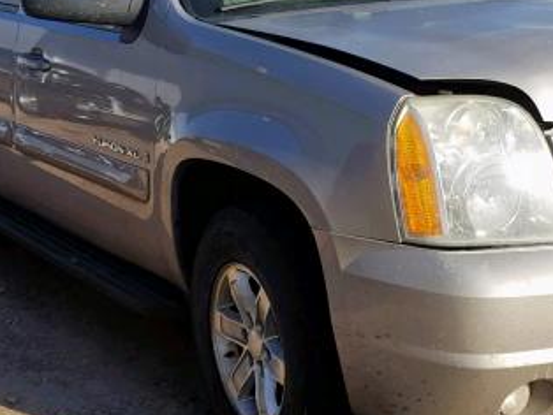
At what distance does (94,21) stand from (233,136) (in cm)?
88

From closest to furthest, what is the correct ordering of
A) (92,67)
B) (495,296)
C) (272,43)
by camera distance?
1. (495,296)
2. (272,43)
3. (92,67)

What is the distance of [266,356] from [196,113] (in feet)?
2.49

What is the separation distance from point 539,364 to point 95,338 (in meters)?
2.59

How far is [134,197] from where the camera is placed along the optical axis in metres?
3.92

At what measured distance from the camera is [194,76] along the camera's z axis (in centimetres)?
350

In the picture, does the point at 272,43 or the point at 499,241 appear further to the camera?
the point at 272,43

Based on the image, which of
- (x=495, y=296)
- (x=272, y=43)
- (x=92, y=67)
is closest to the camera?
(x=495, y=296)

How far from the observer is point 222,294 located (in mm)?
3560

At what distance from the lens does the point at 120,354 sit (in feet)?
15.4

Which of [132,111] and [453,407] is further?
[132,111]

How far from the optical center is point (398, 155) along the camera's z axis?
9.09 feet

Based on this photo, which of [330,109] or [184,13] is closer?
[330,109]

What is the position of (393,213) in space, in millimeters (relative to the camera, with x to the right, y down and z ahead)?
(286, 15, 2771)

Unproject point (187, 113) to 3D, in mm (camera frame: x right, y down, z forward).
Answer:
(-272, -290, 3508)

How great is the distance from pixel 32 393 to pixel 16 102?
1.19 metres

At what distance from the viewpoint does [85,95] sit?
4.11m

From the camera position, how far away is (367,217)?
282cm

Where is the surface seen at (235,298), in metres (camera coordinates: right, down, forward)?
(-0.12, 0.27, 3.48)

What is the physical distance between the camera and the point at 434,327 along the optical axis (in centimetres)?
272

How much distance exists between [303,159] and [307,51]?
364 mm

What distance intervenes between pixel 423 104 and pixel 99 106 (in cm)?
157

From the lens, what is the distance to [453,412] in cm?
282
